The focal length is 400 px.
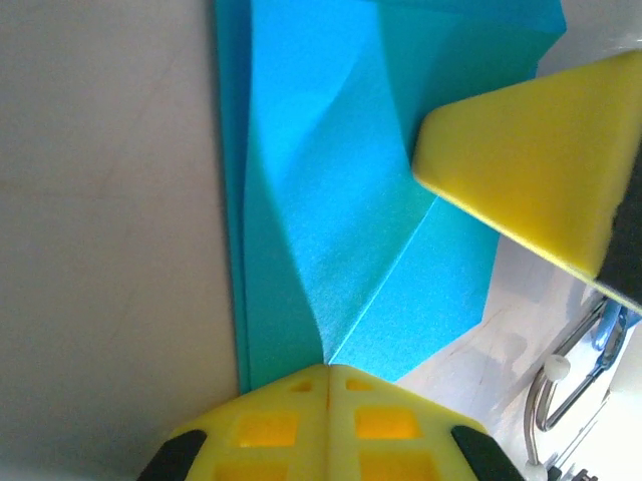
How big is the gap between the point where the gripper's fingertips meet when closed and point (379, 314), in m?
0.022

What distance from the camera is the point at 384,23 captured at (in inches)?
2.73

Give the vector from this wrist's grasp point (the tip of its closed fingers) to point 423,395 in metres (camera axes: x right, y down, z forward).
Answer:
(0.034, 0.019, 0.041)

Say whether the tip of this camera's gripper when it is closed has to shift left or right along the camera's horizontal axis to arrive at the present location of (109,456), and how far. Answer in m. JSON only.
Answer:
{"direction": "left", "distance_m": 0.036}

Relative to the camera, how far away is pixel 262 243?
69 millimetres

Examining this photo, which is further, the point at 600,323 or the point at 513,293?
the point at 600,323

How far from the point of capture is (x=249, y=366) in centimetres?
7.7

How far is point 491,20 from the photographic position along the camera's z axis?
3.47 inches

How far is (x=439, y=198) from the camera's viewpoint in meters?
0.101

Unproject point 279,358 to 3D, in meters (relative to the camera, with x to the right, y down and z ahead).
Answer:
(-0.009, 0.025, 0.082)

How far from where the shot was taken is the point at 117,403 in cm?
6.1

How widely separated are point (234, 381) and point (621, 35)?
0.177 metres

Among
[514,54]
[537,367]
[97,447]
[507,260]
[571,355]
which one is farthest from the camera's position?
[571,355]

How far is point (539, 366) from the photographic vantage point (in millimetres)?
228

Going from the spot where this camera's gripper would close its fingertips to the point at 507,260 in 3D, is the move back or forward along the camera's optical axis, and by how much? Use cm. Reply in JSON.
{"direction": "forward", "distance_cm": 4.9}

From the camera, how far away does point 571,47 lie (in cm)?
12.1

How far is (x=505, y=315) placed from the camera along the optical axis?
0.161 m

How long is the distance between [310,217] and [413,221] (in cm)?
3.3

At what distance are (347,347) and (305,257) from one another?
3.1 centimetres

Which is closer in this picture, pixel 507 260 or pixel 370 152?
pixel 370 152

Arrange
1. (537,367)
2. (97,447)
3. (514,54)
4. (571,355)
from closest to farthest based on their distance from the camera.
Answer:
(97,447), (514,54), (537,367), (571,355)

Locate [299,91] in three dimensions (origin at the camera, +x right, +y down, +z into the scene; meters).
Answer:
(-0.004, -0.024, 0.063)

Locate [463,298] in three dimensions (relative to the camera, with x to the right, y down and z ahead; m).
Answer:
(0.047, 0.019, 0.130)

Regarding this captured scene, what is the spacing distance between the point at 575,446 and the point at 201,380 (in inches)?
23.26

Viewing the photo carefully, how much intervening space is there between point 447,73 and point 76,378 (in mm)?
89

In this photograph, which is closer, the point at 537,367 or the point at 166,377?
the point at 166,377

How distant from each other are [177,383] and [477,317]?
0.111 meters
